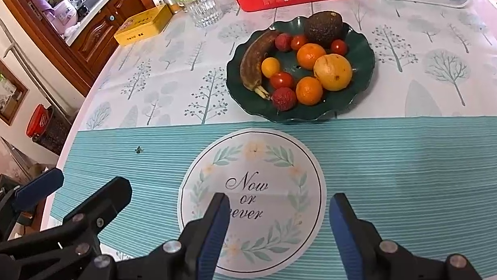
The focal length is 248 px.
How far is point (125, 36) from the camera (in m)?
0.612
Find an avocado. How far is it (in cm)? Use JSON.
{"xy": [323, 27], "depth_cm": 37.0}
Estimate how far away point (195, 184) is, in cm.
33.3
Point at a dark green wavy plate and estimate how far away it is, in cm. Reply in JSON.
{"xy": [363, 66], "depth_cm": 35.5}
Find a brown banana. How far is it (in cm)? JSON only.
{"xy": [252, 60], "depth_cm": 38.7}
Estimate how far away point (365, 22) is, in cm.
44.0
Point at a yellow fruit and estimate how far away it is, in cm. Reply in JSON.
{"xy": [333, 71], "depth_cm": 32.2}
